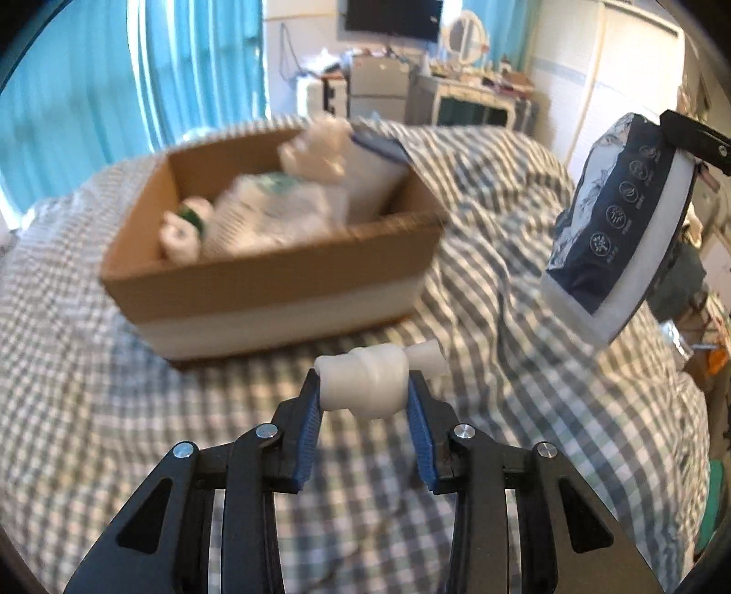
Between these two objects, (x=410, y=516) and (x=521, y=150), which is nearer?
(x=410, y=516)

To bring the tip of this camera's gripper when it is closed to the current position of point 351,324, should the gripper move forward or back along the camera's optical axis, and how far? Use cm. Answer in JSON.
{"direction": "forward", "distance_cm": 8.2}

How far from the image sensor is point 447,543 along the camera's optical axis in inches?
5.16

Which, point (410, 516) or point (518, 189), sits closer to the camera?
point (410, 516)

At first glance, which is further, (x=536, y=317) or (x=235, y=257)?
(x=536, y=317)

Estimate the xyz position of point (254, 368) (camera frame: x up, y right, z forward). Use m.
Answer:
(-0.046, -0.082, 0.199)

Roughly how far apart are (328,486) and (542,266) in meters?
0.28

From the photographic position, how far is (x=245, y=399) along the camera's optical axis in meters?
0.19

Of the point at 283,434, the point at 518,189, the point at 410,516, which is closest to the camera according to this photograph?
the point at 283,434

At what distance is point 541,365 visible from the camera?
196 millimetres

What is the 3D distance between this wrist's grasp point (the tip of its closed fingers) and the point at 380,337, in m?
0.10

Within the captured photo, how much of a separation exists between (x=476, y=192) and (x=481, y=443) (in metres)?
0.36

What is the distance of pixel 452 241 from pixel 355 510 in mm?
283

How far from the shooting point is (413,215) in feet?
0.68

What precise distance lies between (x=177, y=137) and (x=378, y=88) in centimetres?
155.2

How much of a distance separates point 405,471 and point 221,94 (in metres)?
2.36

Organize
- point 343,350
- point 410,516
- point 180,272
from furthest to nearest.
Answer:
1. point 343,350
2. point 410,516
3. point 180,272

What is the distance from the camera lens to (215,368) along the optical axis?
19.5cm

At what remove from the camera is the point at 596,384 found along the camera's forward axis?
0.14 m

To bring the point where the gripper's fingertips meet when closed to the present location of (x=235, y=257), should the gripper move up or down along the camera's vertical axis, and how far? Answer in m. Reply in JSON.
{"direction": "up", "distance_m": 0.060}

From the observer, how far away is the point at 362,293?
18.7 centimetres

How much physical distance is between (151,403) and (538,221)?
0.44 m

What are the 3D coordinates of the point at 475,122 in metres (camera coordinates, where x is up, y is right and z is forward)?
(1.616, 0.981, 1.926)

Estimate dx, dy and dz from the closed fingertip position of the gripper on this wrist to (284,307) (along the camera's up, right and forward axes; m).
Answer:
(0.035, -0.048, 0.039)

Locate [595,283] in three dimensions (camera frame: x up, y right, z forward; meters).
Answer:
(0.009, 0.090, 0.082)

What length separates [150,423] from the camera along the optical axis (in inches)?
6.45

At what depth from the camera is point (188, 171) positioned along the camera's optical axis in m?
0.23
